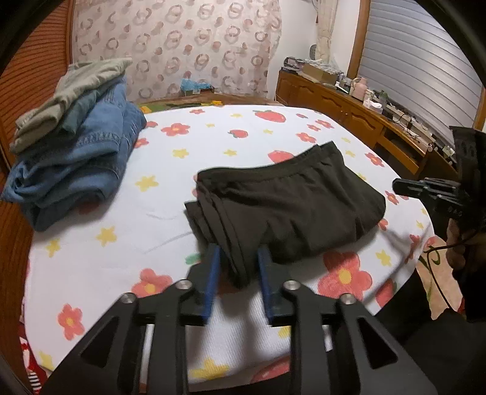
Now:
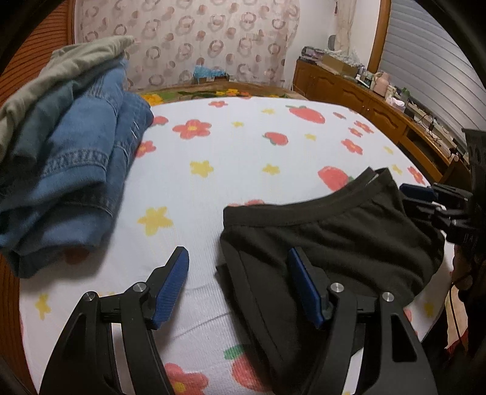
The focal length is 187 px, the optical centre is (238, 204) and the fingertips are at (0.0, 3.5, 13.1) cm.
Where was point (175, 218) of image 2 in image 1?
[160, 181]
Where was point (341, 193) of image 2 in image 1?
[286, 163]
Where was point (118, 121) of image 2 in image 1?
[124, 120]
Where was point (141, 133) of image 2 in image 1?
[138, 132]
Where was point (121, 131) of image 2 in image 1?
[124, 128]
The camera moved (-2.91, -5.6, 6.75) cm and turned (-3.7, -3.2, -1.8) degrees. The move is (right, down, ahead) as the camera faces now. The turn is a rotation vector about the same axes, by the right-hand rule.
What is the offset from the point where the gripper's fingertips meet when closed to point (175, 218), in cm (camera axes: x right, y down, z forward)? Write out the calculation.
Same point in image 1: (160, 181)
Lens distortion: small
Without the rotation = (160, 181) rotated by (3.7, 3.2, 1.8) degrees = (172, 167)
Parallax in y = 167 − 218 = -51 px
Pixels from centre = 167 − 204 = -37 px
Depth = (focal length × move down − pixels from centre × move ahead) ÷ parallax = (187 × (-5.6) − (-37) × 6.75) ÷ (-51) = (-1047.2 − (-249.75)) ÷ (-51) = -797.45 ÷ (-51) = 15.6 cm
Right of the camera ≈ -5.5 cm
Down from the camera ≈ 1.2 cm
Offset = (right, down, depth) − fingertips = (-5.5, 1.2, 15.6) − (0.0, 3.5, 13.1) = (-5.5, -2.3, 2.5) cm
If I closed now, would that point be between the fingertips? no
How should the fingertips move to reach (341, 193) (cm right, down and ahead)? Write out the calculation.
Same point in image 1: (286, 163)
Lens distortion: too large to triangulate
Estimated depth ≈ 17.4 cm
Right of the camera ≈ 10.7 cm
Down from the camera ≈ -1.1 cm
Offset = (right, down, depth) − fingertips = (10.7, -1.1, 17.4) − (0.0, 3.5, 13.1) = (10.7, -4.6, 4.3) cm
If I closed now, would that point be between the fingertips? no
